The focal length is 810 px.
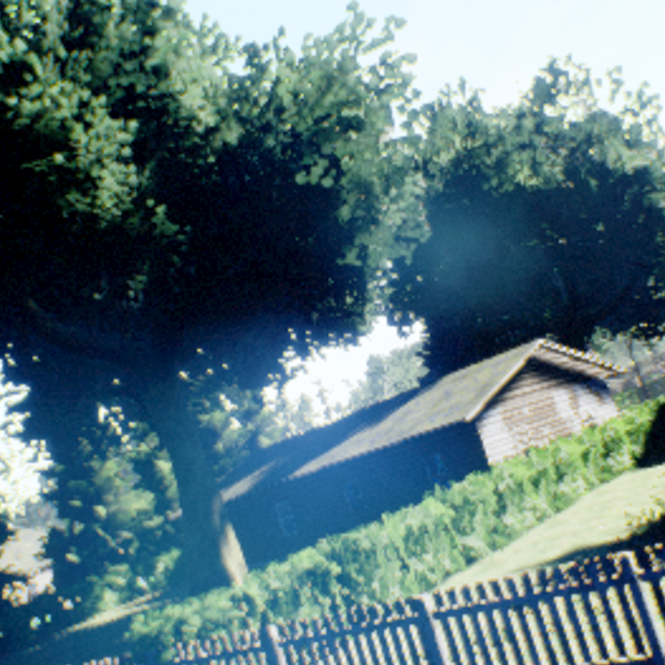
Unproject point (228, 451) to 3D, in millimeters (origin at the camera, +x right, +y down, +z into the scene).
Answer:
(-6889, 8048, 55682)

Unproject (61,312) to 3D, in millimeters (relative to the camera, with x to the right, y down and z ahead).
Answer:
(-11006, -854, 34052)

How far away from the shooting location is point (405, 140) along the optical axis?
81.4 ft

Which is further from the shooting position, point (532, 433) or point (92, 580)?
point (92, 580)

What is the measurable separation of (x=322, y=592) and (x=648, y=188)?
37470 mm

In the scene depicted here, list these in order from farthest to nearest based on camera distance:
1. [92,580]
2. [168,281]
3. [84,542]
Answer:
[84,542], [92,580], [168,281]

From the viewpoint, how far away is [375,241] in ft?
88.7

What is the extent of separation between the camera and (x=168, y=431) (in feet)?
109

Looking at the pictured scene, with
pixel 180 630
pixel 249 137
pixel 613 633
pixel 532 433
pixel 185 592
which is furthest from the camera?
pixel 185 592

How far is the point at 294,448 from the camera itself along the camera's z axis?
41734mm

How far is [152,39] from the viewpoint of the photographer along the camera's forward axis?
88.9 feet

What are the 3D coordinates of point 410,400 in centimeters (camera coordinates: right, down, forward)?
(362, 306, 3637)

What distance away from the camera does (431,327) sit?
185 ft

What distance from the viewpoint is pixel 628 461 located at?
28.0 meters

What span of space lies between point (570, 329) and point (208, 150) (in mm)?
29549

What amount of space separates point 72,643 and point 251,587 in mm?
22453

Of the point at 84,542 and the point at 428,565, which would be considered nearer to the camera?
the point at 428,565

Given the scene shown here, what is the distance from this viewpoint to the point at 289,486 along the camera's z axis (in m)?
38.1

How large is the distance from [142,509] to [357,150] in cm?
3250

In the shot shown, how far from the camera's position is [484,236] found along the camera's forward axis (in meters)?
44.2

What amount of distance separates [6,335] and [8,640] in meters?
16.3

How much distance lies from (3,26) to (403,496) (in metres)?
21.8

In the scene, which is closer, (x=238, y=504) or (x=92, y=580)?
(x=238, y=504)
